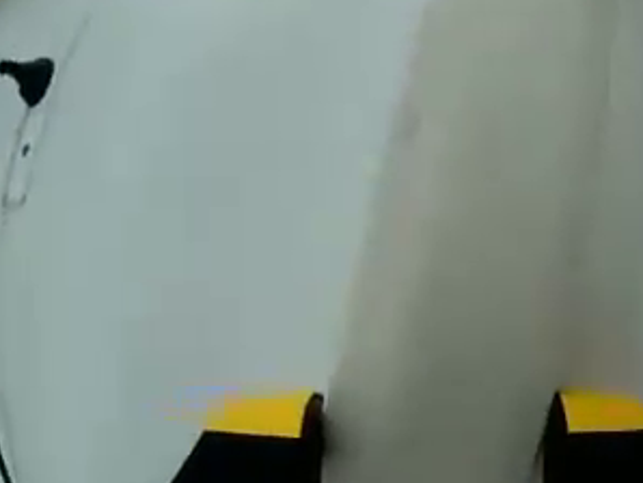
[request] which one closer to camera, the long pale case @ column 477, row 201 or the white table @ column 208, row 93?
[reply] the long pale case
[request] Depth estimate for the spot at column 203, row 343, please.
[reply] 0.17 m
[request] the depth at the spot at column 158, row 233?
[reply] 0.19 m
